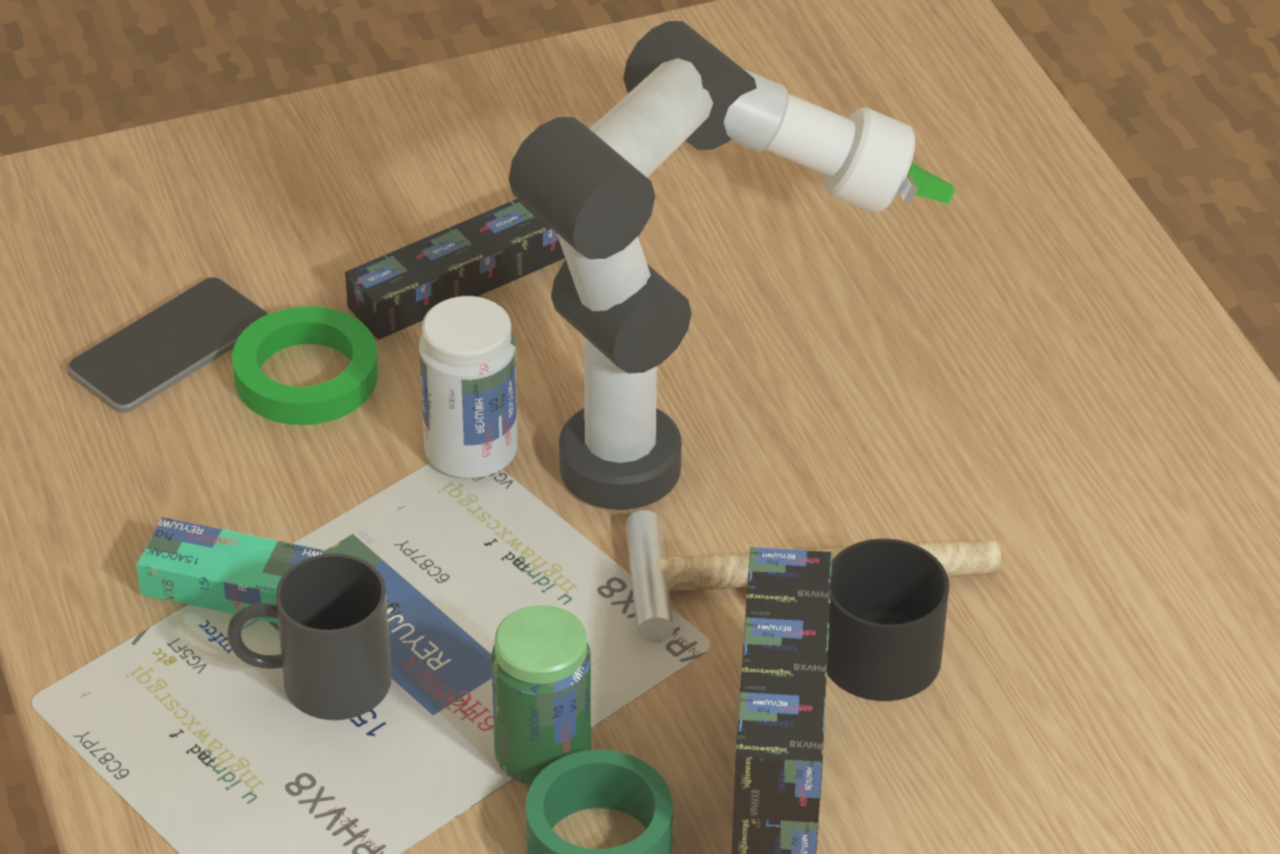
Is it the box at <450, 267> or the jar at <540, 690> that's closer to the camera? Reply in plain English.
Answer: The nearer to the camera, of the box at <450, 267> and the jar at <540, 690>, is the jar.
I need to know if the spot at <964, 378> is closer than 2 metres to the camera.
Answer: No.
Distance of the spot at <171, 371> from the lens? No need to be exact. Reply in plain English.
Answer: Along the camera's viewing axis, the spot at <171, 371> is 2.6 metres out.
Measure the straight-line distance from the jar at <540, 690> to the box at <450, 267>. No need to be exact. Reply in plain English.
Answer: The straight-line distance between the jar at <540, 690> and the box at <450, 267> is 0.5 metres.
